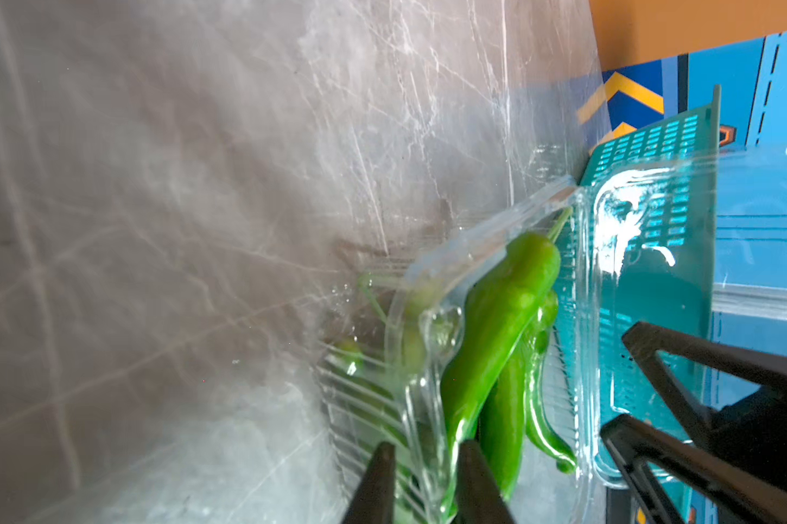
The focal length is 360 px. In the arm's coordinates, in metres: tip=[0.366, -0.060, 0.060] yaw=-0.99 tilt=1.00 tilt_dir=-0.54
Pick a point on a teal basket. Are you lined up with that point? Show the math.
Teal basket: at (674, 227)
Where the gripper would land if lowered vertically: (316, 408)
Gap right in the image ≈ 0.232 m
Gap up in the image ≈ 0.053 m
Image right, in the arm's axes = (cos(yaw), sin(yaw)) = (cos(-0.99), sin(-0.99)) = (0.549, -0.836)
Image up, in the arm's axes = (-sin(yaw), cos(yaw)) = (0.836, 0.549)
Move = gap right × image right + gap up × image up = 0.232 × (0.549, -0.836) + 0.053 × (0.836, 0.549) = (0.172, -0.165) m
Target = tip + move = (0.366, -0.060) + (0.172, -0.165) = (0.538, -0.225) m
Length of the move = √(0.172² + (-0.165)²) = 0.238 m
Lined up (within 0.02 m)? 0.238 ≥ 0.02, so no
